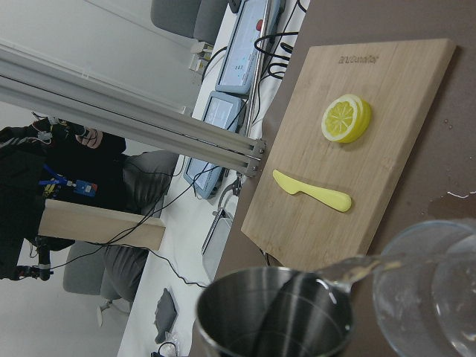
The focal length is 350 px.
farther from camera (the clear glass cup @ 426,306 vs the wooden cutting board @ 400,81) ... the wooden cutting board
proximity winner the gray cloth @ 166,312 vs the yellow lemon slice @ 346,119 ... the yellow lemon slice
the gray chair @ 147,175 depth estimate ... 55.4in
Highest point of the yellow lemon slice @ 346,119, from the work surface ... 1.4in
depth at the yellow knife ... 16.4in
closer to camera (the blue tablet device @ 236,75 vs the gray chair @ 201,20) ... the blue tablet device
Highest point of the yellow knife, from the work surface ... 1.0in
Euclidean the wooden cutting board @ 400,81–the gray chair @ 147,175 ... 45.6in
